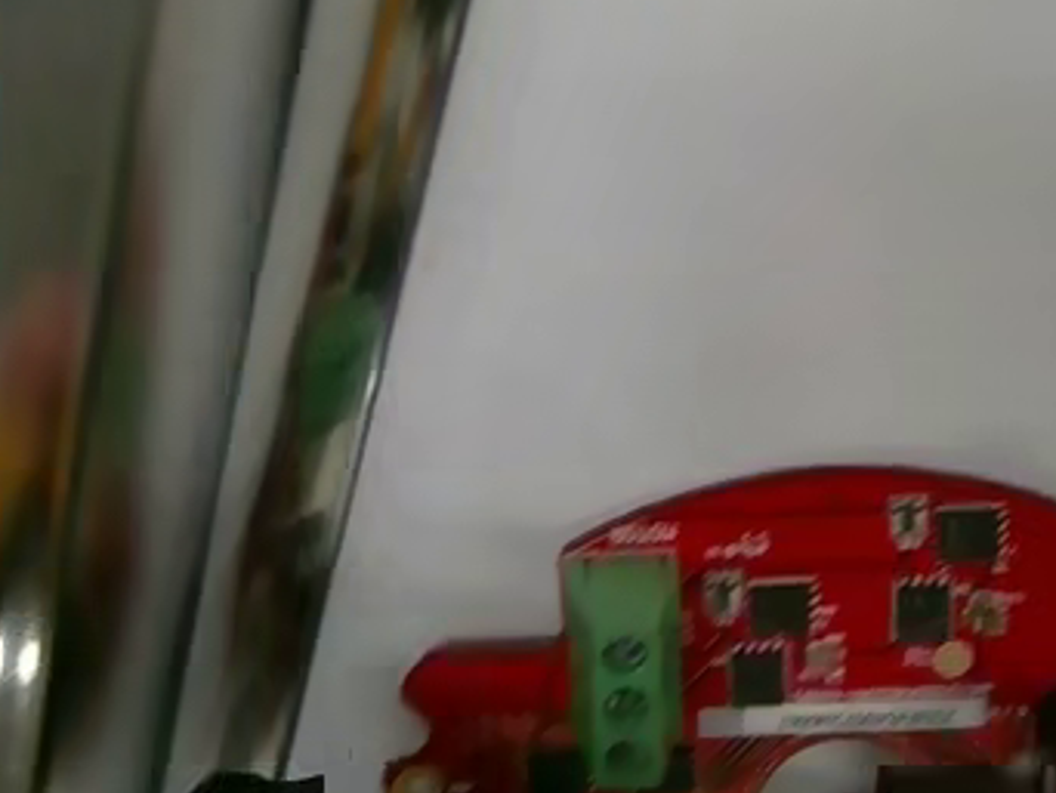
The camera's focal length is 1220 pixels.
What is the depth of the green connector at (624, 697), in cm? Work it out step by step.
True size: about 2.0 cm
Opposite edges: (619, 560), (628, 791)
Size in the image = sqrt((628 - 619)^2 + (791 - 560)^2) = 231 px
Depth = focal length * true size / size in the image = 1220 * 2.0 / 231 = 10.6 cm
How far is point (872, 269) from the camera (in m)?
0.109
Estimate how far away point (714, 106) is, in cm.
10.4
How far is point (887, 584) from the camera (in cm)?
11.7
